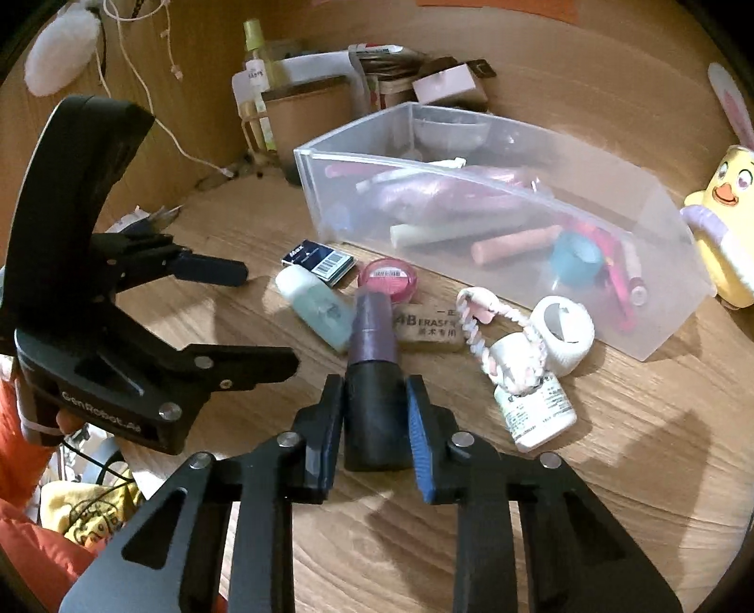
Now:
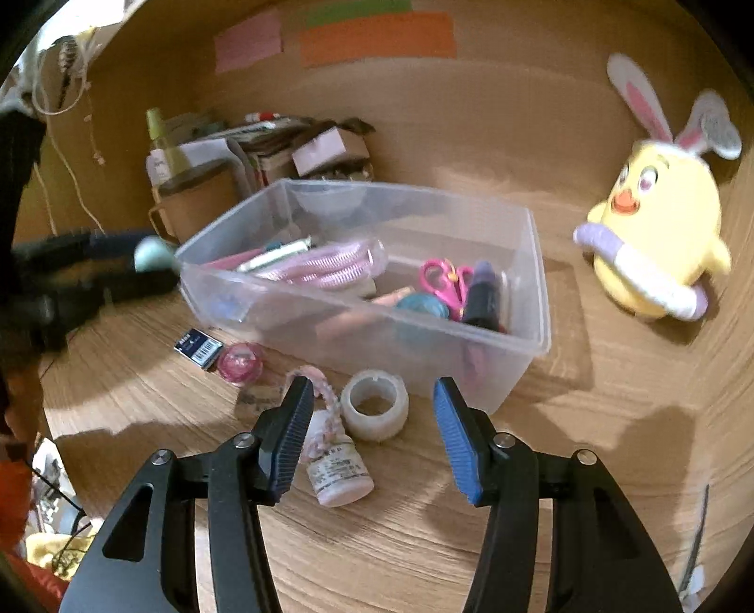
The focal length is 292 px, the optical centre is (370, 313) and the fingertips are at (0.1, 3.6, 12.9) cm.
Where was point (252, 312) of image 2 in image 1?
[409, 221]
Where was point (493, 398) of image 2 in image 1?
[653, 339]
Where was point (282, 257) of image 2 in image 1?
[437, 170]
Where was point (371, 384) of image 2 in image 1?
[558, 310]
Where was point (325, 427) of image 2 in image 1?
[538, 351]
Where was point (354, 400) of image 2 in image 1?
[547, 325]
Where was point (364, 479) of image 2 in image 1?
[573, 412]
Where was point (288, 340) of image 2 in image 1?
[440, 259]
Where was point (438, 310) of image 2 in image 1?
[591, 251]
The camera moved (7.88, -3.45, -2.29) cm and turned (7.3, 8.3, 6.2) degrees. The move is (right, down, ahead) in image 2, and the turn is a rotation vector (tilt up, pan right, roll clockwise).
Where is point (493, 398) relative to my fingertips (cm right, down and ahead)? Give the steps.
Match in image 1: (653, 339)
Lens distortion: too large to triangulate
Depth by eye ≈ 15.2 cm
Right of the camera ≈ 7.0 cm
Down from the camera ≈ 4.8 cm
From the fingertips = (right, down, depth) − fingertips = (7.0, 4.8, 15.2) − (0.1, 3.6, 12.9) = (6.9, 1.2, 2.3) cm
Between the fingers? no
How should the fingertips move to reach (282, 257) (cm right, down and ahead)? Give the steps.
Match in image 1: (437, 170)
Lens distortion: too large to triangulate
Depth by eye ≈ 23.6 cm
Right of the camera ≈ -7.5 cm
Down from the camera ≈ -4.8 cm
From the fingertips = (right, down, depth) − fingertips = (-7.5, -4.8, 23.6) − (0.1, 3.6, 12.9) = (-7.6, -8.4, 10.7) cm
Between the fingers? no
